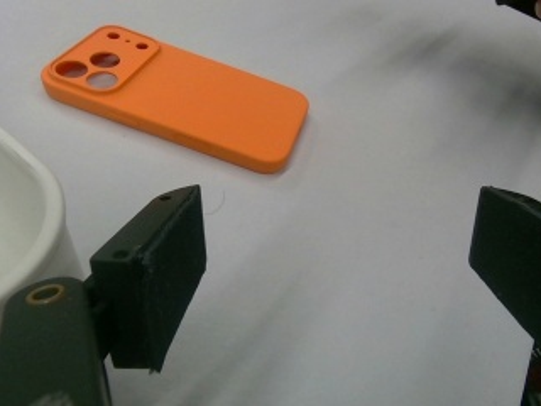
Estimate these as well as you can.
### ok so point x=440, y=53 and point x=377, y=215, which one is further away from the camera in this shot
point x=440, y=53

### Would you say point x=398, y=97 or point x=376, y=34 is farther from the camera?
point x=376, y=34

### How far from the camera would you say point x=347, y=356 is? Roughly is fine. Don't use digits.
six inches

### If I'm looking through this camera, how far away is point x=536, y=153? Roughly is fine. Don't use digits.
eleven inches

### Camera distance of point x=301, y=308? Roughly is fine. Don't use digits.
seven inches

